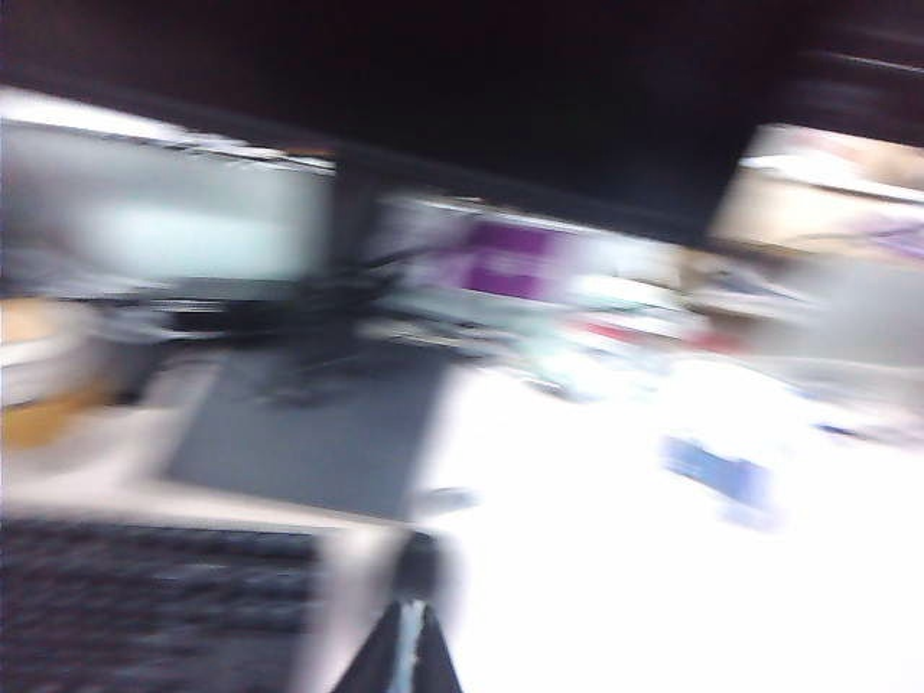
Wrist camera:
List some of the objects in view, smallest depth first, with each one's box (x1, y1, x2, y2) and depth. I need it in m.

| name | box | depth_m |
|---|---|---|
| black monitor | [3, 0, 824, 244] | 0.357 |
| black keyboard | [0, 518, 321, 693] | 0.406 |
| dark gray mat | [166, 344, 448, 520] | 0.572 |
| purple box | [462, 219, 562, 300] | 0.620 |

